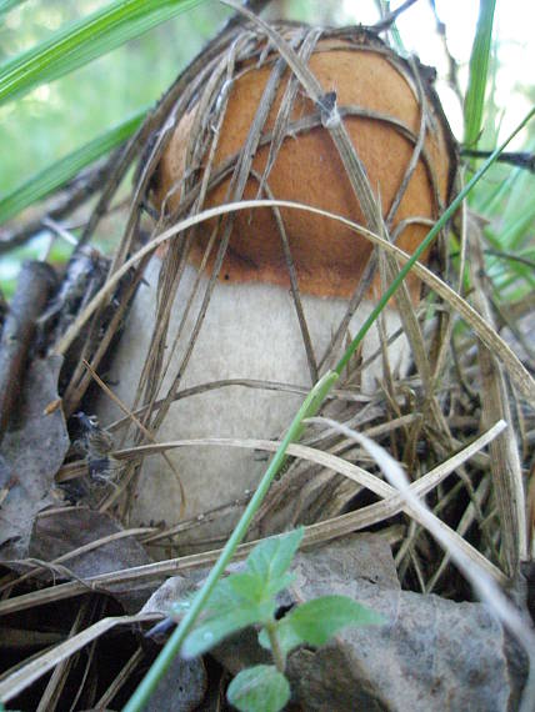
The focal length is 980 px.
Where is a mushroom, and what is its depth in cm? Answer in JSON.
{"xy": [263, 262], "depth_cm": 19.8}
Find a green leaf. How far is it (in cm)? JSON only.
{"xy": [323, 621], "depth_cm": 13.4}
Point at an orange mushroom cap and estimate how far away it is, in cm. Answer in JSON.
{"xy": [320, 171], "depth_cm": 19.2}
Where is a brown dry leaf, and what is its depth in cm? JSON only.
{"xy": [89, 557], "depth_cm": 17.9}
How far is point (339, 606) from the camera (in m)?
0.135
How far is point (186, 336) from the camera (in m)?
0.201
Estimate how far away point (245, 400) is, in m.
0.199
